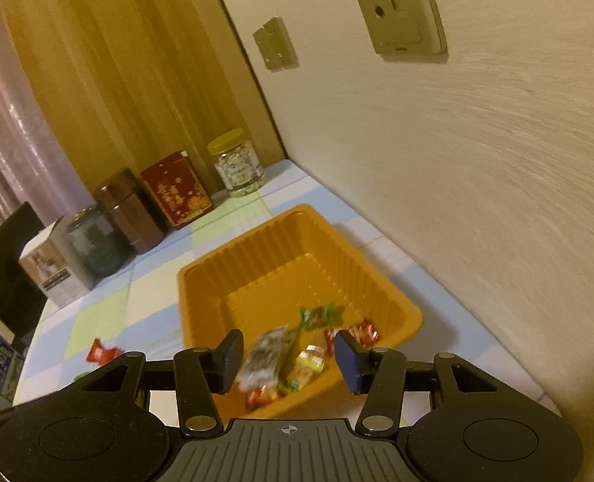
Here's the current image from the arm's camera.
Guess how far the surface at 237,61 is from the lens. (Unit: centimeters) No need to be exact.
I'd say 63 cm.
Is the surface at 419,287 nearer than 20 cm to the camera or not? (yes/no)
No
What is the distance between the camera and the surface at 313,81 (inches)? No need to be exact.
It's 15 in away.
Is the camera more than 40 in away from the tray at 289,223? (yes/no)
No
